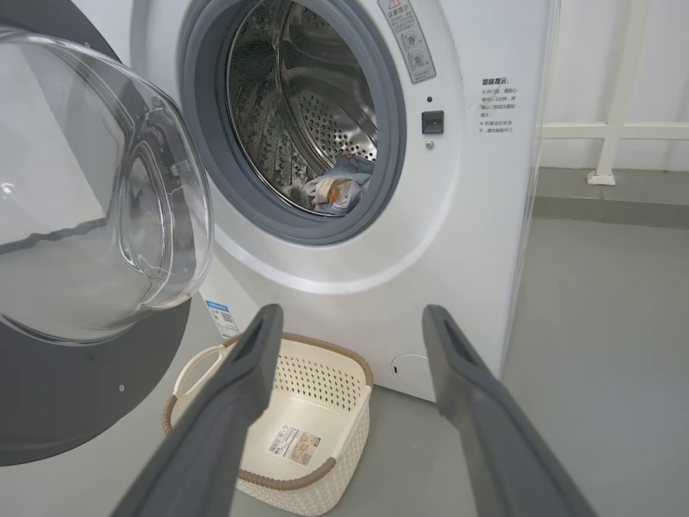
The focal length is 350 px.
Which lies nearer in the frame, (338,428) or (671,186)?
(338,428)

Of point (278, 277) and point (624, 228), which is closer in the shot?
point (278, 277)

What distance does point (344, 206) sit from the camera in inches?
21.00

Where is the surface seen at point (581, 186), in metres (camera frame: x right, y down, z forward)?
(0.664, -0.203, 0.991)

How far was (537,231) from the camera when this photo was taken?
992 millimetres

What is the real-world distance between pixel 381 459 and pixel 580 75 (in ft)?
3.324

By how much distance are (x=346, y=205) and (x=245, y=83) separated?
0.281 meters

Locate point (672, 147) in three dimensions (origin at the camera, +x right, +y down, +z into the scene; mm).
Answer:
(886, -300, 936)

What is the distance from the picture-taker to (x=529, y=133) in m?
0.299

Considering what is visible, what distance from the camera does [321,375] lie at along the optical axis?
588 millimetres

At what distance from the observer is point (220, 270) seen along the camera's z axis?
2.035 feet

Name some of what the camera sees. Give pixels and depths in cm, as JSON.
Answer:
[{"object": "clothes", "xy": [338, 189], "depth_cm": 54.3}, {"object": "steel drum", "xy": [313, 94], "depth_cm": 70.0}]

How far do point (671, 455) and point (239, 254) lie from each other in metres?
0.677

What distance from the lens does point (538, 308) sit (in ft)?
2.411

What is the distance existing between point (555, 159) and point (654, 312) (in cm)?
54.4

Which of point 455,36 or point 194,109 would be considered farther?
point 194,109

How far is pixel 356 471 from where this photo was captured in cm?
50.1

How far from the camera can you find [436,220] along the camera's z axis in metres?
0.393
